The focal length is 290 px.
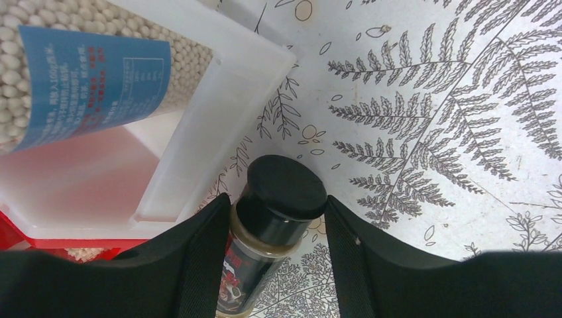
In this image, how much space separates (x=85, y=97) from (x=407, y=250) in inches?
4.09

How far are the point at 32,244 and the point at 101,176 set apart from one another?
41 millimetres

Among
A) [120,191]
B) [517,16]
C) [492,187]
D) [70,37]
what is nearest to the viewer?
[70,37]

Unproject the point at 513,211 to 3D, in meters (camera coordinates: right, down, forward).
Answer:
(0.101, 0.022, 0.123)

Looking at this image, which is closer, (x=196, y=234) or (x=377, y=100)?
(x=196, y=234)

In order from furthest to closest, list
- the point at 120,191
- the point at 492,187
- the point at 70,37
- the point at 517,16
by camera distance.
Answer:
the point at 120,191 → the point at 492,187 → the point at 517,16 → the point at 70,37

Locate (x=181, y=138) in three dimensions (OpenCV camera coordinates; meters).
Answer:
(-0.042, -0.010, 0.119)

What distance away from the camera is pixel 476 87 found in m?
0.113

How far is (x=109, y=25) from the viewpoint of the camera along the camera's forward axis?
8.6 centimetres

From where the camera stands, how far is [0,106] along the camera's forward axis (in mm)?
67

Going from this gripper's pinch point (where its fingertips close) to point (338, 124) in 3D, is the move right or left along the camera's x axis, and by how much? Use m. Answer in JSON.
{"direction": "right", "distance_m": 0.030}

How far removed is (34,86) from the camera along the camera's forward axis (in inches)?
2.80

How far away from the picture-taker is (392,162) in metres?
0.135

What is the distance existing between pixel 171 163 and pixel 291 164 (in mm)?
58

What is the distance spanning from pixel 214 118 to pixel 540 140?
0.130 meters

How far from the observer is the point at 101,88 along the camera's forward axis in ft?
0.290

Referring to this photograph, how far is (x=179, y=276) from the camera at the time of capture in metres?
0.072

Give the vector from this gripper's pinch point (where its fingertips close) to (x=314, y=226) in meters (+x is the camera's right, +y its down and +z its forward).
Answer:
(0.021, 0.019, 0.015)

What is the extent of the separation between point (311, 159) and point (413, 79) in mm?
61

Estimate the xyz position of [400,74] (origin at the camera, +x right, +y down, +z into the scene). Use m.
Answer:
(0.051, -0.037, 0.121)

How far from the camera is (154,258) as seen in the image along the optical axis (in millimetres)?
67

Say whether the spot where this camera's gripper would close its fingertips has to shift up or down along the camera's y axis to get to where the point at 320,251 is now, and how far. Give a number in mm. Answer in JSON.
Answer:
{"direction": "down", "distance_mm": 34}

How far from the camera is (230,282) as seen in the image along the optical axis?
5.53 inches

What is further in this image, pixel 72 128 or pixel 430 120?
pixel 430 120

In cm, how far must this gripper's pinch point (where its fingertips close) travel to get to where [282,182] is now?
1.9

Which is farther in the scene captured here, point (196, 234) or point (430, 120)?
point (430, 120)

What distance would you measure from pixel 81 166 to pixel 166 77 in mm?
78
